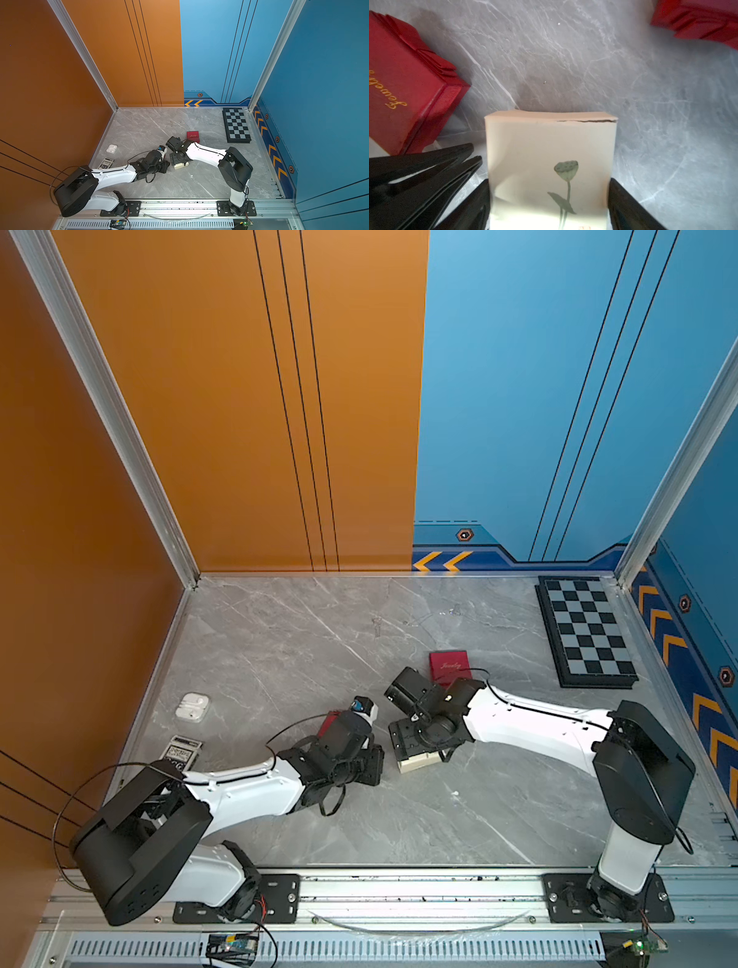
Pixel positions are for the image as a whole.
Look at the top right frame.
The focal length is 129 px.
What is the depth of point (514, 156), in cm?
8.7
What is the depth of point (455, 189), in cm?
10.7
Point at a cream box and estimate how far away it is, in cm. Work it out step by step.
Position in the image: (548, 151)
Edge pixels: (487, 170), (611, 170)
Size in the image = 611 - 487 = 124 px
Real size ≈ 8.4 cm
Depth = focal length × real size / size in the image = 129 × 8.4 / 124 = 8.7 cm
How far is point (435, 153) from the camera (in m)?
0.103
